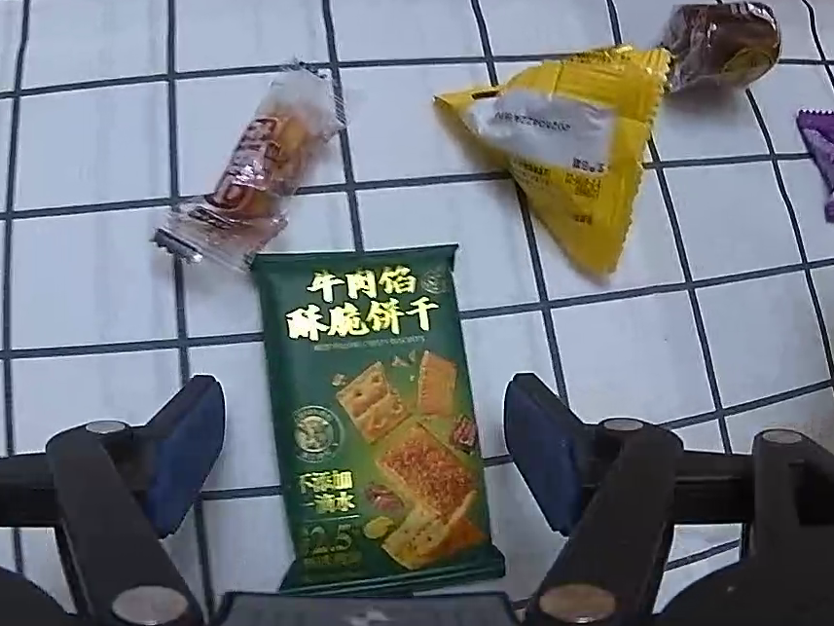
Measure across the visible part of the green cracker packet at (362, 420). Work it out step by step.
Physical span ≈ 4.8 cm
Opposite edges: (274, 429), (474, 410)
Span in pixels = sqrt((474 - 274)^2 + (429 - 410)^2) = 201 px
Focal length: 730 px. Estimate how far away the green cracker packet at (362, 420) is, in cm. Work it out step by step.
Distance = focal length * physical span / span in pixels = 730 * 4.8 / 201 = 17.4 cm
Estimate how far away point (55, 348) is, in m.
0.175
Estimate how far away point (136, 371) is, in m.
0.175
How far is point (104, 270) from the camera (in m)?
0.184
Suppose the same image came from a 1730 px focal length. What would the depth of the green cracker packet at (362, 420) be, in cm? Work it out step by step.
Distance = focal length * physical span / span in pixels = 1730 * 4.8 / 201 = 41.3 cm
